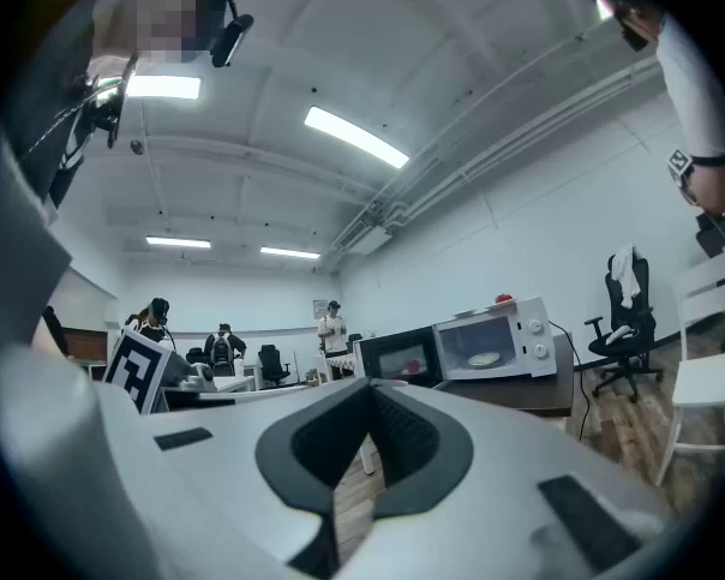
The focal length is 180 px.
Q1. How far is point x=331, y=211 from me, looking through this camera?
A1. ~3.3m

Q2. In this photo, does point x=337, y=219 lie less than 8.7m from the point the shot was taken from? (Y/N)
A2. Y

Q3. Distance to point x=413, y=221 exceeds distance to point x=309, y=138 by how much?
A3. ~1.3m

